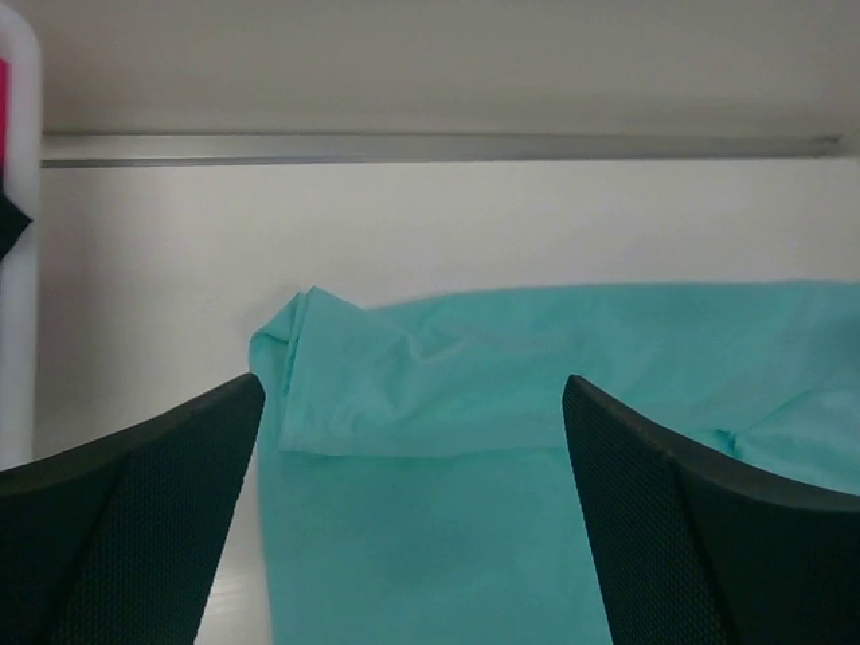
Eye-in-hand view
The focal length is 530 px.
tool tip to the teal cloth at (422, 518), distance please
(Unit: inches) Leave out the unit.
8.6
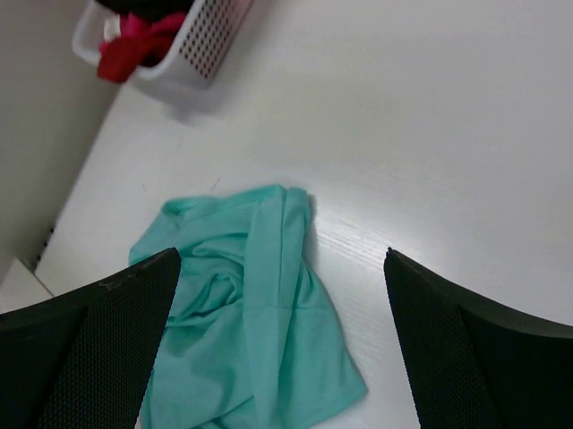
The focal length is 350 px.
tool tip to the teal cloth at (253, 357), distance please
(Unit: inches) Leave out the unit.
10.1
